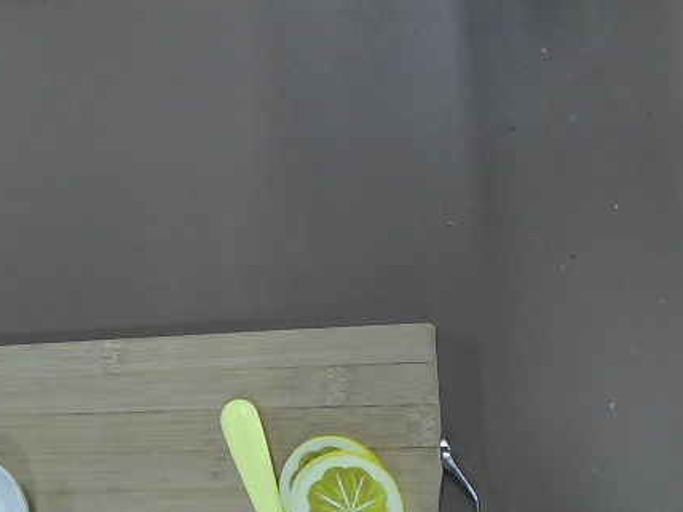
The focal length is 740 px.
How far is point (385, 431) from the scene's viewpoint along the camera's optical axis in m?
0.384

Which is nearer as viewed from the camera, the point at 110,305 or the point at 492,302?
the point at 492,302

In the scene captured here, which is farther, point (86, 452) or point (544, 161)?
point (86, 452)

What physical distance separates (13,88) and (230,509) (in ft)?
0.958

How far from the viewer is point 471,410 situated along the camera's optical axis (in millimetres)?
391

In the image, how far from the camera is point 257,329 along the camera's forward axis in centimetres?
42.3

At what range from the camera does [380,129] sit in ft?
1.363

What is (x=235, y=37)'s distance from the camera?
0.440 metres

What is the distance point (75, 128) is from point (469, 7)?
0.803 ft

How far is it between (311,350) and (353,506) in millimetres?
85

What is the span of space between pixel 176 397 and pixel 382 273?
0.136 m

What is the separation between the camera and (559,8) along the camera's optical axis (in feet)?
1.302

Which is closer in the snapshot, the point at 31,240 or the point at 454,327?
the point at 454,327

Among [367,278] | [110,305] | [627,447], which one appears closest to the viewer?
[627,447]

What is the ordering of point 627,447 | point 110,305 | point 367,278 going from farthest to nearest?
point 110,305
point 367,278
point 627,447

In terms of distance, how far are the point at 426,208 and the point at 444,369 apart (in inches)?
3.49

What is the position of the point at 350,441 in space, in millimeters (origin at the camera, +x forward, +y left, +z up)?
(383, -5, -97)

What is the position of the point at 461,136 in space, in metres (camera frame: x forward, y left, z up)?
(0.404, -0.066, 0.065)

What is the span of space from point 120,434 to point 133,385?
3.0 cm

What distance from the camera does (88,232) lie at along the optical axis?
454mm

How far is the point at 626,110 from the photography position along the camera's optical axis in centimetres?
38.4

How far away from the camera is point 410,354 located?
0.385 m

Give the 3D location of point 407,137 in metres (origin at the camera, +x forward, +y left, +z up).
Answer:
(0.411, -0.037, 0.065)
